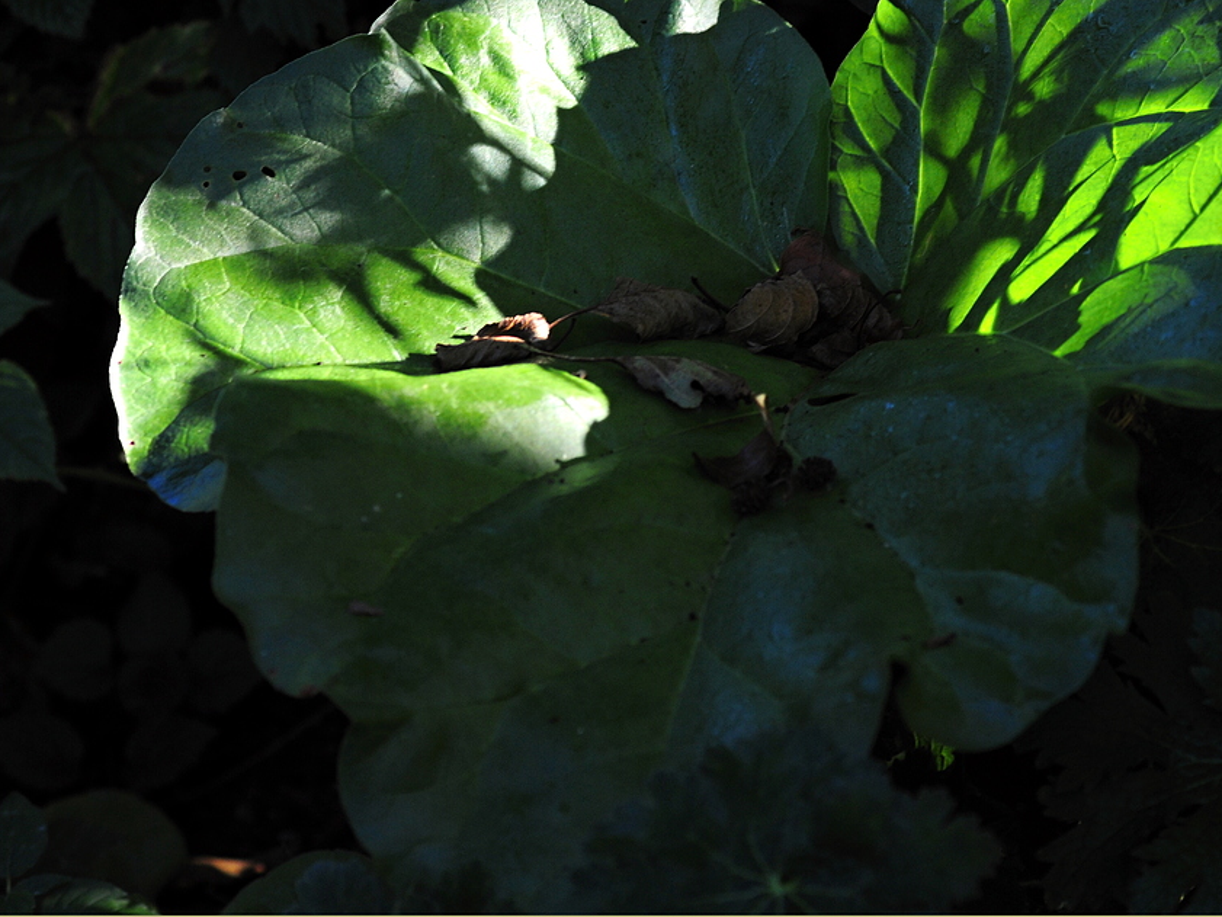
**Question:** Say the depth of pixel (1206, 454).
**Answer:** 55.9 centimetres

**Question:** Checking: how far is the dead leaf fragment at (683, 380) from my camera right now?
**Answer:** 55.2 centimetres

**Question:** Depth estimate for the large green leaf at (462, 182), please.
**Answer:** 58.3 centimetres

